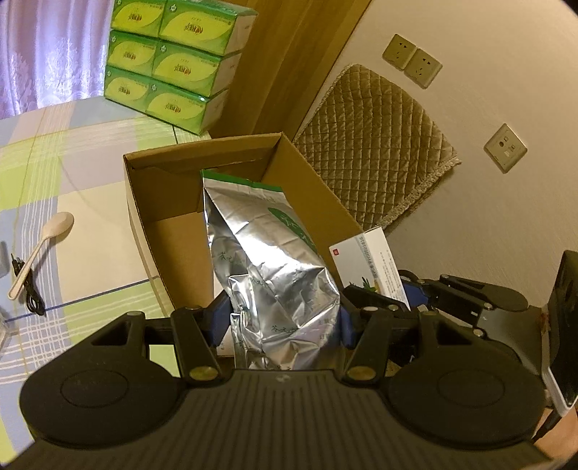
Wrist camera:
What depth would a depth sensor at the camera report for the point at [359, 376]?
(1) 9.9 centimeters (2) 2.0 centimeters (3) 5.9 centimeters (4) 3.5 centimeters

3

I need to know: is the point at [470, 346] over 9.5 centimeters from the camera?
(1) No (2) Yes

1

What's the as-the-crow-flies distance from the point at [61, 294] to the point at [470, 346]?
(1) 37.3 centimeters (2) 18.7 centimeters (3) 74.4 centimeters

1

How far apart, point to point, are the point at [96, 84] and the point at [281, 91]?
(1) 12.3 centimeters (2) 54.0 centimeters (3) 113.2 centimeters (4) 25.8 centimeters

2

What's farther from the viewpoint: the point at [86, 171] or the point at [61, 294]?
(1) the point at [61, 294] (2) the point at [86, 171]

2

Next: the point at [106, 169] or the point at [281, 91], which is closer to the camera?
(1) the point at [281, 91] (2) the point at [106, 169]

2

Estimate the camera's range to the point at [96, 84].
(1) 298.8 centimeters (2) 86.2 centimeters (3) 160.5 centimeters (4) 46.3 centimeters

4

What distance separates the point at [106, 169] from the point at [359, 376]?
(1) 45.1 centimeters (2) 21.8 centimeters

1

